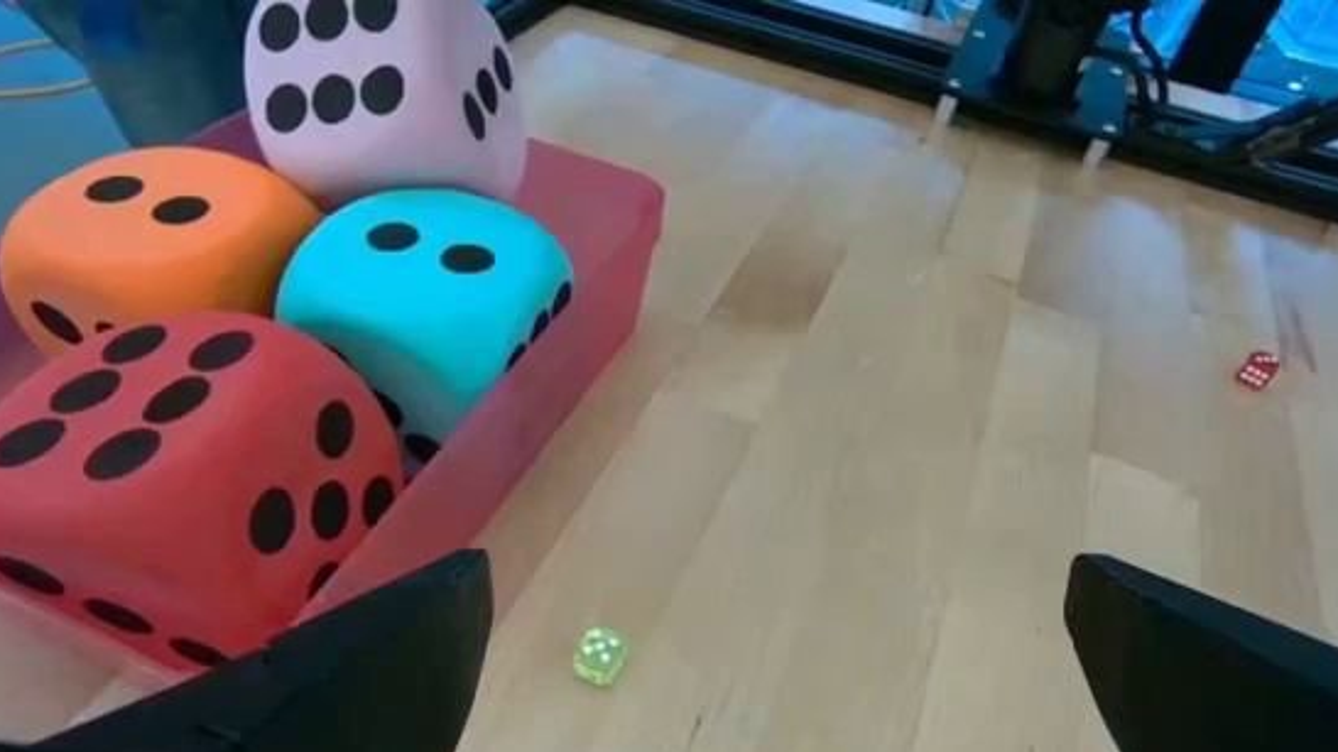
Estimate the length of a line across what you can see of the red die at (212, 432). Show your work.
Actual size ~ 9.5 cm
Edge pixels: (62, 611), (297, 332)
Size in pixels = sqrt((297 - 62)**2 + (611 - 332)**2) = 365 px
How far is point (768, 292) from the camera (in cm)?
39.7
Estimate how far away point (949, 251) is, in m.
0.434
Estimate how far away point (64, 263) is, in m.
0.240
